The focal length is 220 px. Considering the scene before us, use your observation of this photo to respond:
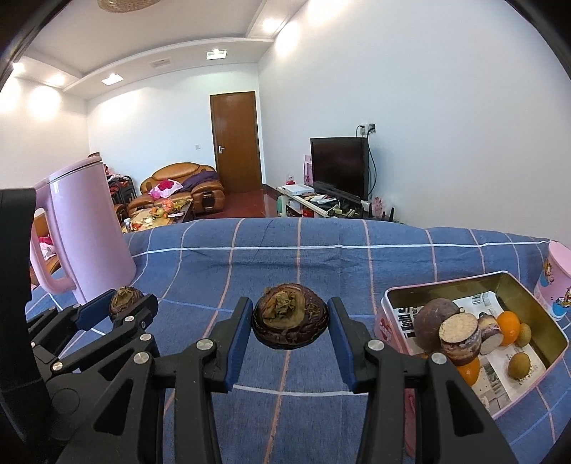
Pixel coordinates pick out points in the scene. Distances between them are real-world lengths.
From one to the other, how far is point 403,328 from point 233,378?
0.18 m

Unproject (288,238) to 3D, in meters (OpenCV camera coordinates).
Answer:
(0.000, -0.009, 0.285)

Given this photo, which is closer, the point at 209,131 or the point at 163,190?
the point at 163,190

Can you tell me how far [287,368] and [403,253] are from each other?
0.19 meters

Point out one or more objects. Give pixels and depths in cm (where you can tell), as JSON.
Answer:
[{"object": "pink cartoon-print cup", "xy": [555, 282]}, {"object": "round brown fruit", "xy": [434, 323], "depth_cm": 14.9}]

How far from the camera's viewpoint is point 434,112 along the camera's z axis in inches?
33.03

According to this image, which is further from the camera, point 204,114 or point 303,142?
point 204,114

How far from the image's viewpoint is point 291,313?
0.10 meters

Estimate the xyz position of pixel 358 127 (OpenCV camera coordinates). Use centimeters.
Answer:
(53.3, -89.7, 143.5)

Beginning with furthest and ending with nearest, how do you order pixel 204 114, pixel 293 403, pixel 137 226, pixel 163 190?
pixel 204 114 → pixel 163 190 → pixel 137 226 → pixel 293 403

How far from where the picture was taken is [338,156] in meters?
1.59

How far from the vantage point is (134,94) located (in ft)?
8.54

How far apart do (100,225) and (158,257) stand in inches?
4.60

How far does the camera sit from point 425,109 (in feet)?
2.90

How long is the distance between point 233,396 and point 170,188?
3428mm

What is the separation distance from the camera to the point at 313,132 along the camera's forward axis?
2.14m

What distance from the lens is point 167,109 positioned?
3032 mm

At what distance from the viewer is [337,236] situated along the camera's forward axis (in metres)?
0.28
